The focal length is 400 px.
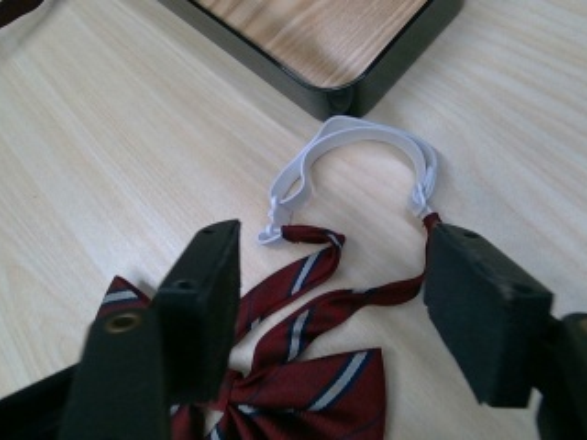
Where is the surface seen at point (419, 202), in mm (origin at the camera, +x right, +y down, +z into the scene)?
(52, -7, 166)

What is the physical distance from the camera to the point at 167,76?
0.699 ft

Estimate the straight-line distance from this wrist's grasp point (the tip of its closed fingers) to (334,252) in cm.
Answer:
5.5

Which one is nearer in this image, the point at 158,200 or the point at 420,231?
the point at 420,231

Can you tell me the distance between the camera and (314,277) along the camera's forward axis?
167 mm

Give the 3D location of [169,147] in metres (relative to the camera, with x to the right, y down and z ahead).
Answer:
(-0.062, -0.037, 0.202)

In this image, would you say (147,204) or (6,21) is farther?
(6,21)

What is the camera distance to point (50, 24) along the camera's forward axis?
0.244 m

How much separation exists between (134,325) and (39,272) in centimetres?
17.1

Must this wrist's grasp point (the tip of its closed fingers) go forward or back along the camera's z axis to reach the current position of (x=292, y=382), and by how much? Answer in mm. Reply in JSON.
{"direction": "forward", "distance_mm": 33}

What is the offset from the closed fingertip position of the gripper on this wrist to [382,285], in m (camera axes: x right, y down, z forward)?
(0.027, 0.020, 0.050)

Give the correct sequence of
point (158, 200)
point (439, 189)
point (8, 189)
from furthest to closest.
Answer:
point (8, 189) → point (158, 200) → point (439, 189)

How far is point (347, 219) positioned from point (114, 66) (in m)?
0.159

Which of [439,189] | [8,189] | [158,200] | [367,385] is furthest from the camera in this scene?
[8,189]

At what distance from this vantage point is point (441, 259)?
0.315 ft

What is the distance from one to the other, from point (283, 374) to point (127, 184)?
0.404ft

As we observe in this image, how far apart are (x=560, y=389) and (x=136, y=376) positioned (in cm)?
6.5

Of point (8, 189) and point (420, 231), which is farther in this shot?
point (8, 189)

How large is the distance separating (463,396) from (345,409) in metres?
0.044

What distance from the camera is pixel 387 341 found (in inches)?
6.19

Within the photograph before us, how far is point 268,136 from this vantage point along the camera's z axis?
191 mm

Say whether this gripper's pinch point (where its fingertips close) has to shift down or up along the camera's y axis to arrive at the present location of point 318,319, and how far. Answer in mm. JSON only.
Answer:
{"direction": "down", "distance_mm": 33}

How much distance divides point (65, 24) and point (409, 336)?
10.27 inches

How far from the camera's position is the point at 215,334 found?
0.077 meters

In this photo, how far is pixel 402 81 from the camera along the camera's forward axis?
18.5 centimetres

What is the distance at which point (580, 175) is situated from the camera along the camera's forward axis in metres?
0.158

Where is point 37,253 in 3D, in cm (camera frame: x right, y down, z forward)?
(-13.2, 1.7, 20.4)
